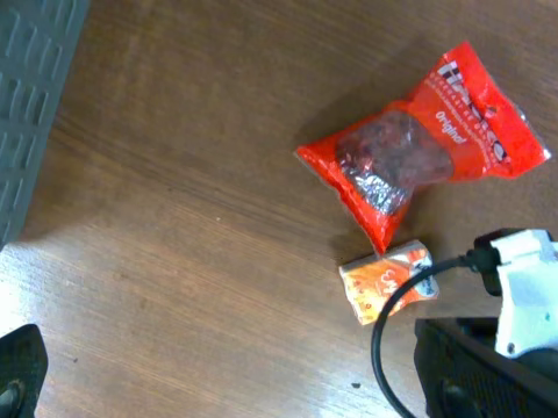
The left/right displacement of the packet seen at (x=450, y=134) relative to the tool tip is 0.17 m right.
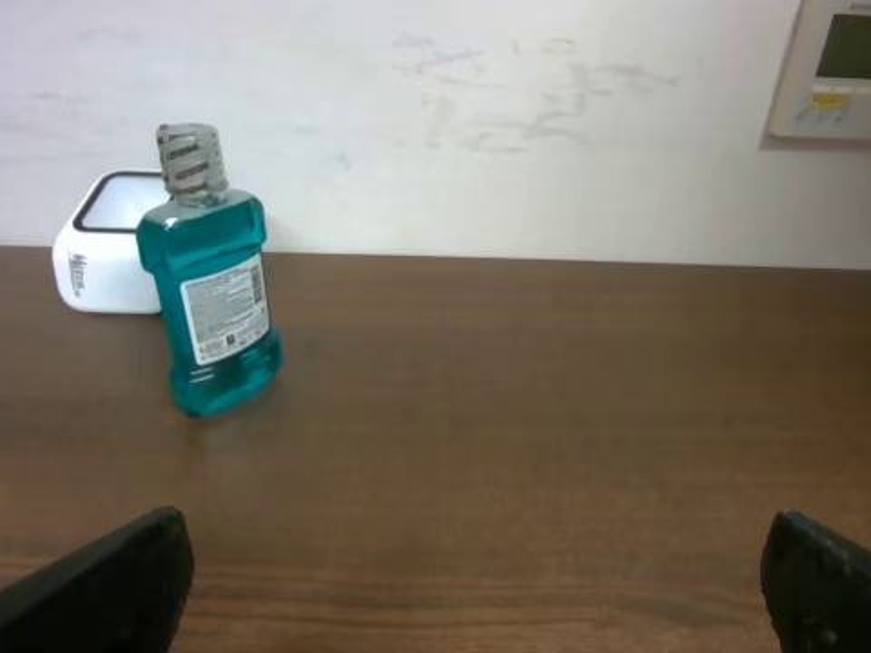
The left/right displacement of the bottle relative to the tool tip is 0.16 m left.
